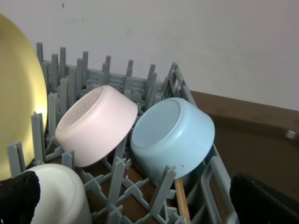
How far does the camera sit from the cup at [60, 196]?
5 in.

Estimate the distance between the camera and the spot at [52, 142].
12 in.

Is the spot at [245, 179] nearer to the point the photo was taken from than the spot at [193, 146]? Yes or no?
Yes.

depth check: the spot at [97, 185] vs the spot at [271, 35], which is farther
The spot at [271, 35].

Depth order question: does the spot at [116, 79] come after the spot at [220, 198] going away from the camera? Yes or no?
Yes.

From the cup at [60, 196], how far is the spot at [193, 146]?
6 in.

